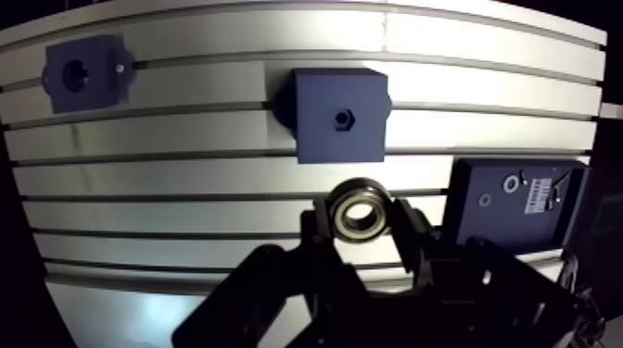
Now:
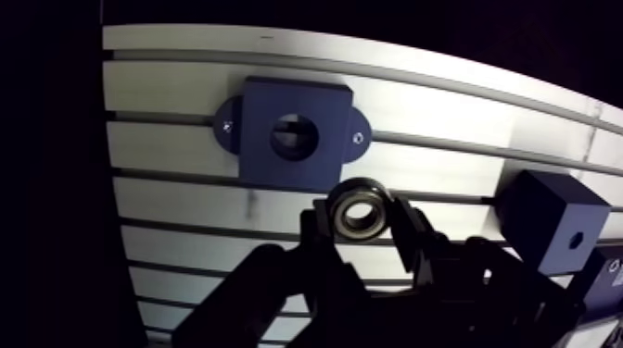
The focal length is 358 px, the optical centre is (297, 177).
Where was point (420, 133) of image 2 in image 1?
[172, 55]
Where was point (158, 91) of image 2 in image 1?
[18, 68]
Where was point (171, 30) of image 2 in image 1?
[20, 28]
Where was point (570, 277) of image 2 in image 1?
[442, 197]
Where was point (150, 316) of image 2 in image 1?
[43, 248]
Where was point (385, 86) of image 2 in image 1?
[137, 27]
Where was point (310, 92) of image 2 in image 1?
[78, 43]
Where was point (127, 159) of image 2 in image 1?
[9, 118]
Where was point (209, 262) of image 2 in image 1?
[63, 189]
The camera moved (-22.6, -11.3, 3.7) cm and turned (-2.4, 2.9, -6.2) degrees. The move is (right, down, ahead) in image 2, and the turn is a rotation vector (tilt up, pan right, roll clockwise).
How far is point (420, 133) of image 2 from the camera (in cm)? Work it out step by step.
Match in image 1: (172, 55)
Lens distortion: too large to triangulate
Estimated depth ~ 27.5 cm
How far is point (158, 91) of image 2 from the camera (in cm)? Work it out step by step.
Match in image 1: (18, 68)
Lens distortion: too large to triangulate
Estimated depth ~ 25.3 cm
